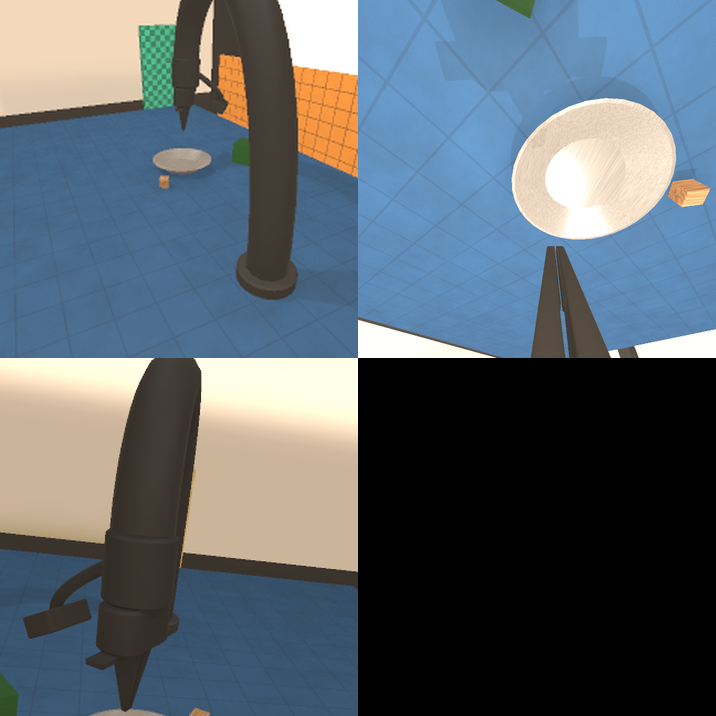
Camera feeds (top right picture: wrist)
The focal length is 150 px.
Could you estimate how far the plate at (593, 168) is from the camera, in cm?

The plate at (593, 168) sits about 15.8 centimetres away.

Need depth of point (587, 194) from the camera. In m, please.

I'd estimate 0.175 metres.

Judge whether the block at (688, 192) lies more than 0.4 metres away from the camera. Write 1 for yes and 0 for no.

0

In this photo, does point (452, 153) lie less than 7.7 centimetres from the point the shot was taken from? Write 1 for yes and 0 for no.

0

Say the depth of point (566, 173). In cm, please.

I'd estimate 16.1 centimetres.

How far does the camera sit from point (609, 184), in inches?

I'd say 6.6 inches.

